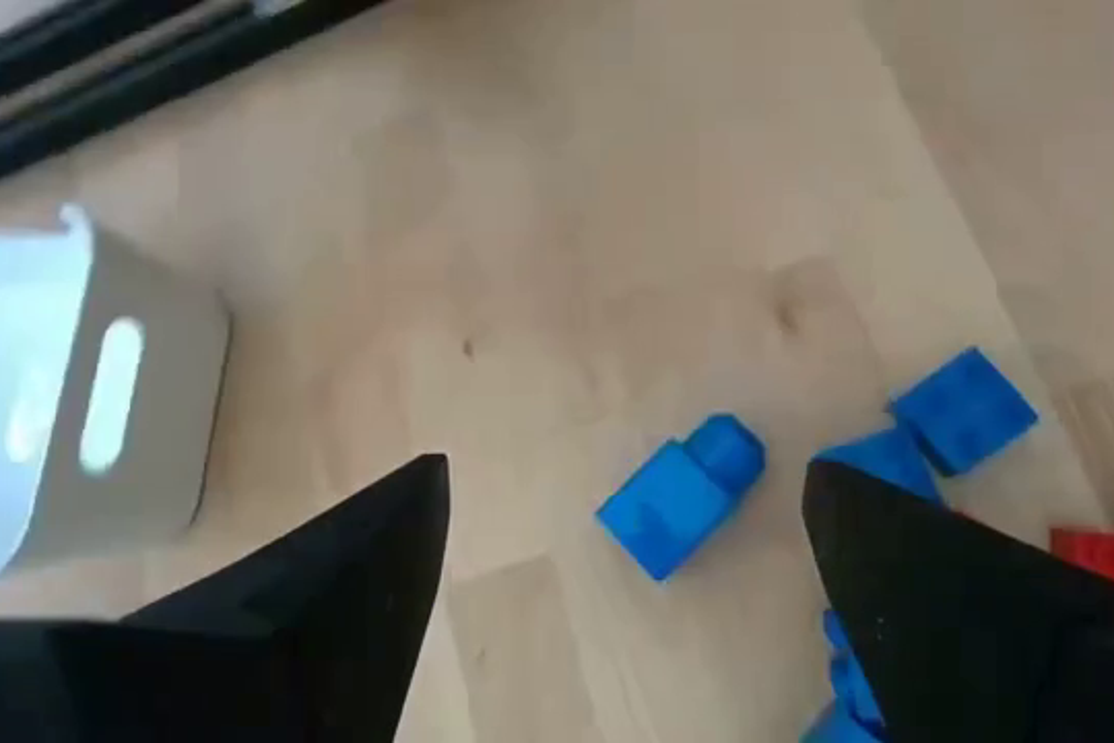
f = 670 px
distance from camera to the blue block at x=964, y=411 = 22 cm
the blue block at x=964, y=411_width = 4 cm
